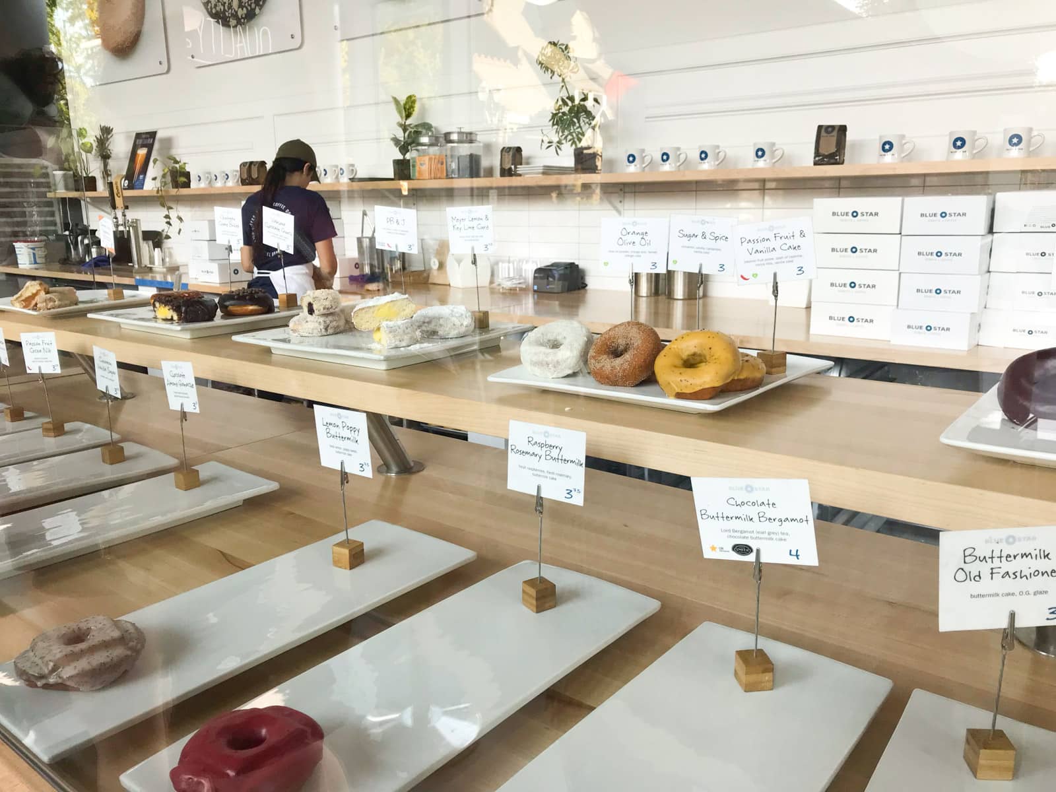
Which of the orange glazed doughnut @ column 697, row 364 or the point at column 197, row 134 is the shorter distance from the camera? orange glazed doughnut @ column 697, row 364
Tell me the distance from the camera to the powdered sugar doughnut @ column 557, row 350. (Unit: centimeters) 106.6
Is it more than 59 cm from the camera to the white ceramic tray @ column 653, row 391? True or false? true
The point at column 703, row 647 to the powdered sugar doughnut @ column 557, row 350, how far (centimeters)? 33.9
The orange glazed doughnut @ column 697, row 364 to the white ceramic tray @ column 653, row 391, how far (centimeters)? 5.3
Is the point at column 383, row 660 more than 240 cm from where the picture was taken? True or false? false
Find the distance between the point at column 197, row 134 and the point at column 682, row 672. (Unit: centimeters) 107.5
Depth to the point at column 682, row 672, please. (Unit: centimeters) 96.2
